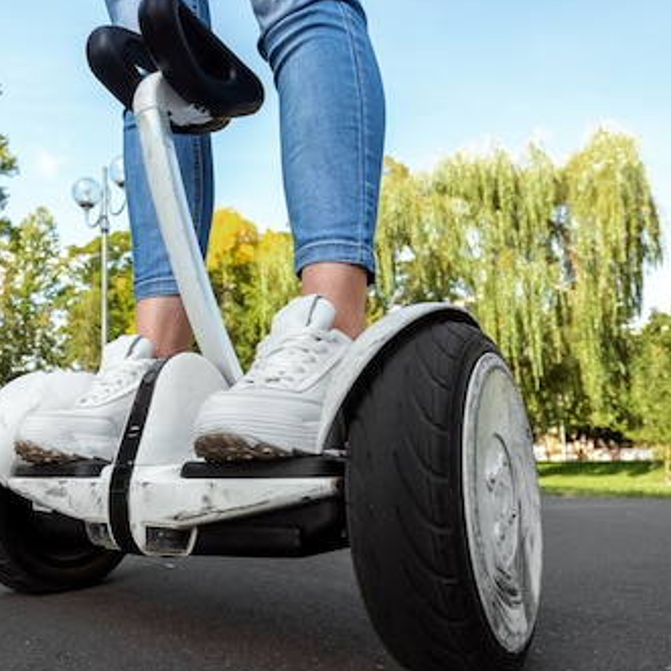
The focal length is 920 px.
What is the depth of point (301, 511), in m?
0.726
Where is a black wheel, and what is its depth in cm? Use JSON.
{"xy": [446, 505], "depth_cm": 63.4}
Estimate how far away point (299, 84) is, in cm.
90.9
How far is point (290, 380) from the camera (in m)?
0.776
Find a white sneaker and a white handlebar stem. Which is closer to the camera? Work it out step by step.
White sneaker: pixel (276, 390), depth: about 76.1 cm
White handlebar stem: pixel (179, 219), depth: about 92.4 cm
Comparison: 76.1 < 92.4
Closer: white sneaker
